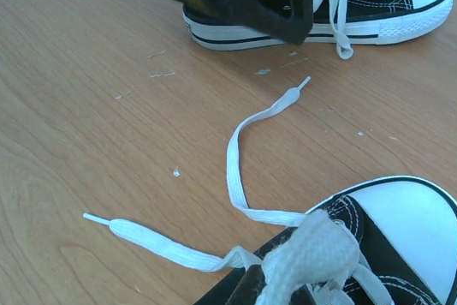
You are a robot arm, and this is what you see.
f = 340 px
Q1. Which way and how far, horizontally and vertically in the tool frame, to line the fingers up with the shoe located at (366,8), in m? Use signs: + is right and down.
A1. (0.08, -0.07)

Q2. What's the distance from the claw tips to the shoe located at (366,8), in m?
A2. 0.28

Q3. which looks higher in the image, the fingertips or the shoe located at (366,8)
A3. the shoe located at (366,8)

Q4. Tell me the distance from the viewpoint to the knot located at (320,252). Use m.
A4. 0.09

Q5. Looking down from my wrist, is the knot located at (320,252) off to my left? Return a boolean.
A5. false

